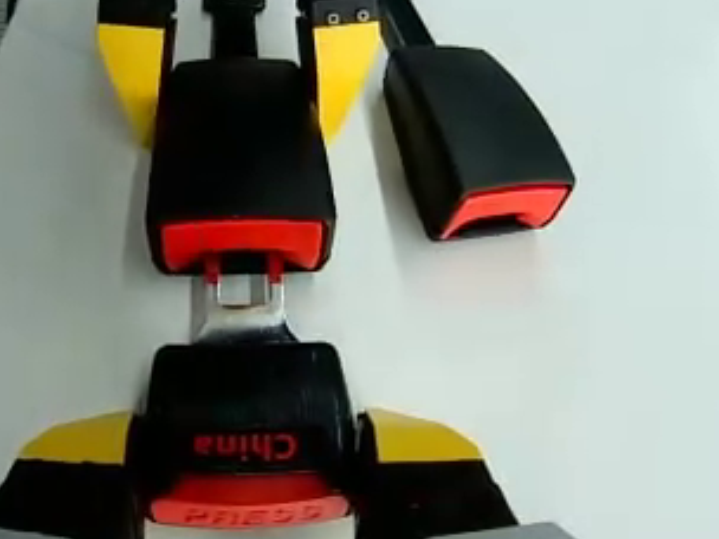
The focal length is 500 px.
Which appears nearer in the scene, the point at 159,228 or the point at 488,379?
the point at 159,228

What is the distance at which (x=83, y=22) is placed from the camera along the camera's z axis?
0.176 meters

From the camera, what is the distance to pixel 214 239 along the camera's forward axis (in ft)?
0.415

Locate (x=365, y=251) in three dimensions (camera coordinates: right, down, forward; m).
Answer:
(0.002, -0.006, 0.159)

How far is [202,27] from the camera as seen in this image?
186mm

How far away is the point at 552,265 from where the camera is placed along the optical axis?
17.5cm

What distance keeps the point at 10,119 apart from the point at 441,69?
0.161 metres

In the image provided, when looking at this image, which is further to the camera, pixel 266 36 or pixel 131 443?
pixel 266 36

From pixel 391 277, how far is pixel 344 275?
15 mm

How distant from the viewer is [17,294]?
124 mm

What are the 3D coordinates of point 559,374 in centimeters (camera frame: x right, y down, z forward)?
(6.8, 3.6, 15.7)

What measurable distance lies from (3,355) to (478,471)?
0.416ft

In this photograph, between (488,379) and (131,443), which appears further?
(488,379)

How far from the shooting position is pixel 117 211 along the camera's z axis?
144mm

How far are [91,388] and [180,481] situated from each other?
0.138ft

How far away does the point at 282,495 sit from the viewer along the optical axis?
10.5 cm

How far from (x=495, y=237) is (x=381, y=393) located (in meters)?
0.069

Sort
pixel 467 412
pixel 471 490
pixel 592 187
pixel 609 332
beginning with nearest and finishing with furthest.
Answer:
1. pixel 471 490
2. pixel 467 412
3. pixel 609 332
4. pixel 592 187

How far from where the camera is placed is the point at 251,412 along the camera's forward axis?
0.365ft

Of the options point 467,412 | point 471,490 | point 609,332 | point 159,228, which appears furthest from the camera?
point 609,332

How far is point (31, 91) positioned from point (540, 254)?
204 millimetres

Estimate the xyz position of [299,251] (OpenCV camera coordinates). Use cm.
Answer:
(-1.6, -0.5, 13.7)

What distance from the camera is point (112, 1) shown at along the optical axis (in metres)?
0.112
